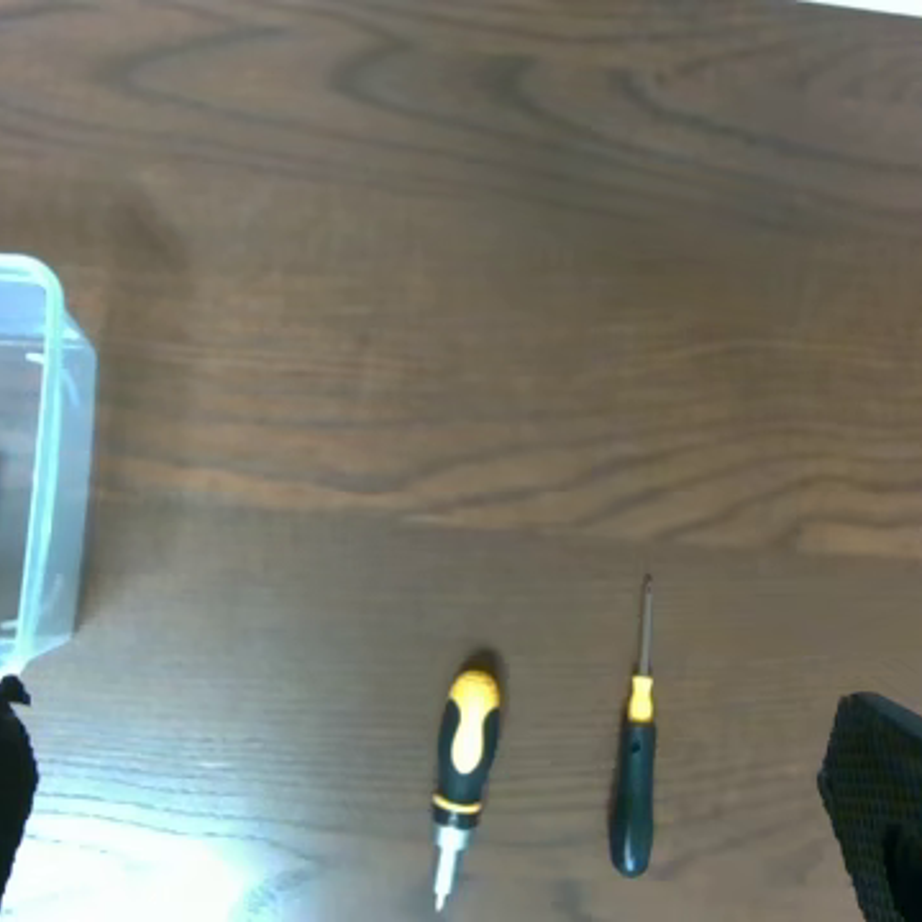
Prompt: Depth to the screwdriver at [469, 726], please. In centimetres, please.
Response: 41.4 cm

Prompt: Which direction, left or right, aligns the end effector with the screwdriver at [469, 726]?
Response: Right

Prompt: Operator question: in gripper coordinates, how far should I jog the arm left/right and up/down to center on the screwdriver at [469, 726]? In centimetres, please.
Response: 2.3 cm to the right / 22.3 cm down

